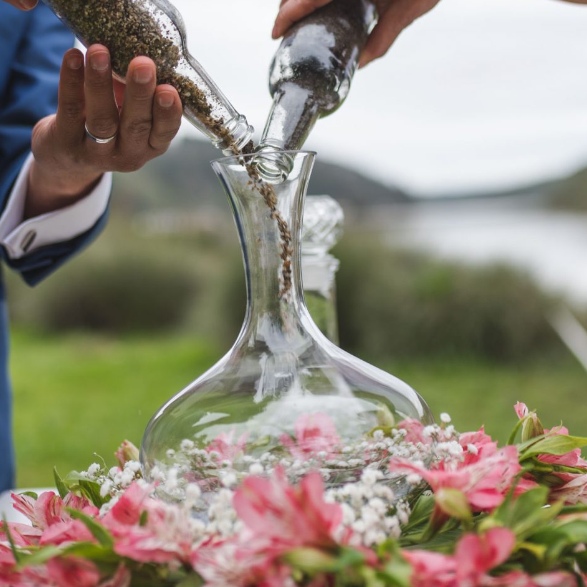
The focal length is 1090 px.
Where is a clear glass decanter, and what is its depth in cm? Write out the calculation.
Location: (274, 369)
Endpoints: (272, 466), (280, 154)
Span in the image = sqrt((280 - 272)**2 + (466 - 154)**2) = 312 px
Physical span ~ 19.9 cm
Depth = focal length * physical span / span in the image = 1090 * 19.9 / 312 = 69.5 cm
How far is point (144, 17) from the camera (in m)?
0.738
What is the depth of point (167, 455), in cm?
68.6
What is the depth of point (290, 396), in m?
0.685
